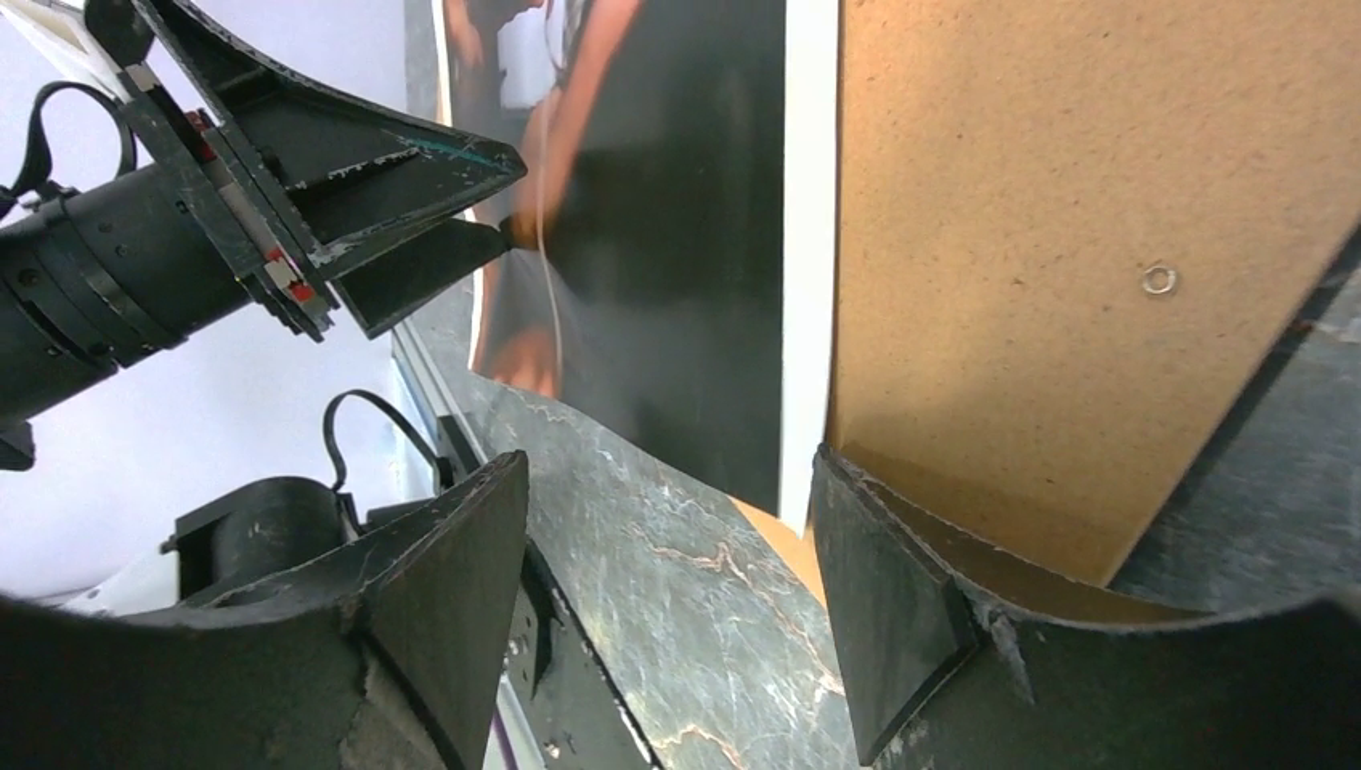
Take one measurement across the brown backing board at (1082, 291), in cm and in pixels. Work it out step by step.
Physical size ≈ 7.4 cm
Edge pixels: (838, 291), (1307, 291)
Size in pixels = 1307 - 838 = 469 px
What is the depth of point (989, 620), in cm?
6.5
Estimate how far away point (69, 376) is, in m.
0.234
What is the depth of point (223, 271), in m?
0.243
